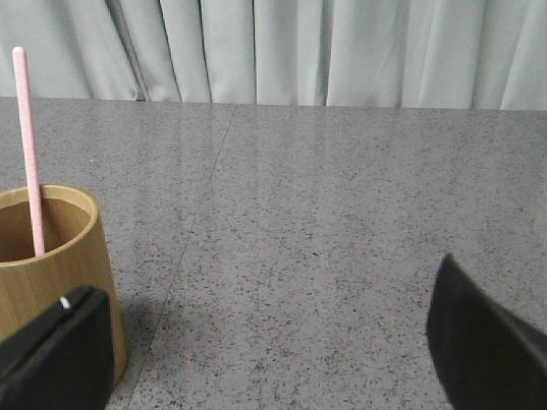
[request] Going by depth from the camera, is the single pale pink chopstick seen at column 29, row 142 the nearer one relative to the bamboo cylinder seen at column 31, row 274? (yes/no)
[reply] No
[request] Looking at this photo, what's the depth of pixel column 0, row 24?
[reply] Approximately 29.0 inches
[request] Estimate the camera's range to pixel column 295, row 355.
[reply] Approximately 14.8 inches
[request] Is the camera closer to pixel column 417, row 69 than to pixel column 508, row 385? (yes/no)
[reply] No
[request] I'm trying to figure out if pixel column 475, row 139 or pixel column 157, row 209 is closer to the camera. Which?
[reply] Pixel column 157, row 209
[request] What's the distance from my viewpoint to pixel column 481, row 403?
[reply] Approximately 3.7 inches
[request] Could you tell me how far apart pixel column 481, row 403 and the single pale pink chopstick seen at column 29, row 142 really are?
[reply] Approximately 11.8 inches
